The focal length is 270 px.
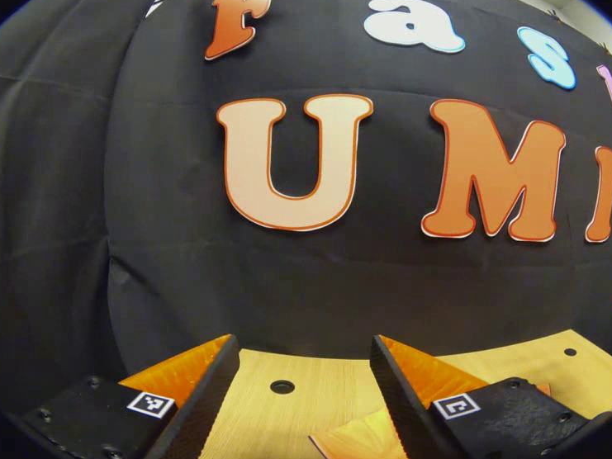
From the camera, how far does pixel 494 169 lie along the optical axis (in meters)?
0.402

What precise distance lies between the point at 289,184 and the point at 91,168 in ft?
1.565

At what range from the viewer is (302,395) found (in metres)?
0.472

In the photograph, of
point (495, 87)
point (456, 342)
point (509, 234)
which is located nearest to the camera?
point (495, 87)

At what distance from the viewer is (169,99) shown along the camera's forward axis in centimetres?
49.5

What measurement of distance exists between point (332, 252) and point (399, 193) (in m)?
0.183

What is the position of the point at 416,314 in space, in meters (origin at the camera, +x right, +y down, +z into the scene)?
(0.256, 0.223, 0.546)

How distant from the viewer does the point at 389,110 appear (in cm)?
43.6

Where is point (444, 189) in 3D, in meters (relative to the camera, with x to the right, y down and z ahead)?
(0.259, -0.084, 0.441)

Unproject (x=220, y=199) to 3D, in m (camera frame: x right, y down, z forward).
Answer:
(-0.189, -0.075, 0.557)

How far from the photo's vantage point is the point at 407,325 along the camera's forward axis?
1.829 ft

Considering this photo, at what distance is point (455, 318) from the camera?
54.4 cm

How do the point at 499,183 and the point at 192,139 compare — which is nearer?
the point at 499,183

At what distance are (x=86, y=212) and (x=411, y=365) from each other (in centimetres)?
66.6

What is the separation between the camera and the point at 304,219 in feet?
1.690

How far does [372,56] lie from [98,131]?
0.649 meters

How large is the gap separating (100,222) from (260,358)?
0.561 meters

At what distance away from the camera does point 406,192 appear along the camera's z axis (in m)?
0.468

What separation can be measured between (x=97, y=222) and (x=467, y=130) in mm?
821

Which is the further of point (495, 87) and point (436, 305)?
point (436, 305)

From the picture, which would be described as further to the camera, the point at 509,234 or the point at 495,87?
the point at 509,234

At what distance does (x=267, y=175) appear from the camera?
1.702 ft

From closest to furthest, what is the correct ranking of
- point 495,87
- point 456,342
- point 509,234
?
point 495,87, point 509,234, point 456,342
